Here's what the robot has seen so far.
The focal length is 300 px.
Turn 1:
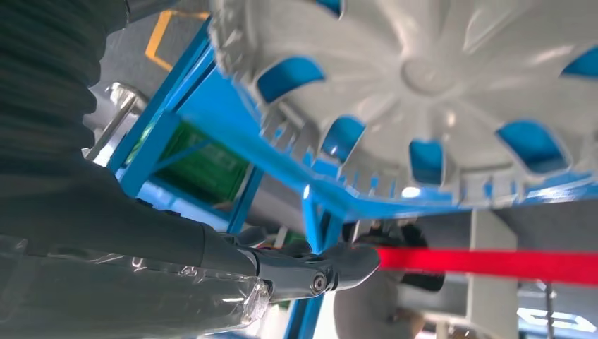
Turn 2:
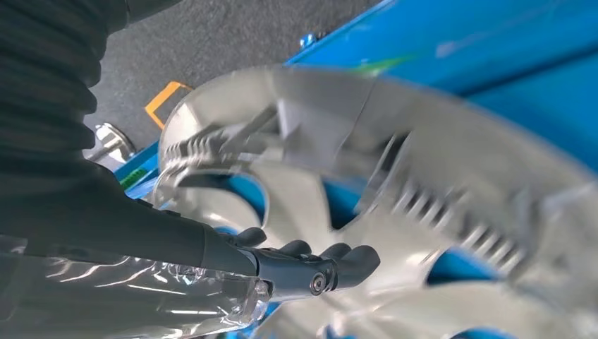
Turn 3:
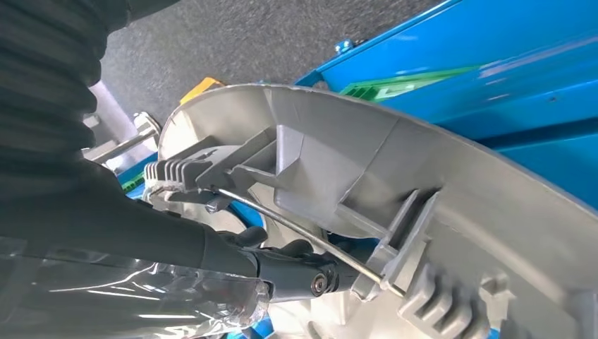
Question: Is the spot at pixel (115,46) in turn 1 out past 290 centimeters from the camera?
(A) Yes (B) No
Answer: (B) No

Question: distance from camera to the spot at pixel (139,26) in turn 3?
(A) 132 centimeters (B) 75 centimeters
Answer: (A) 132 centimeters

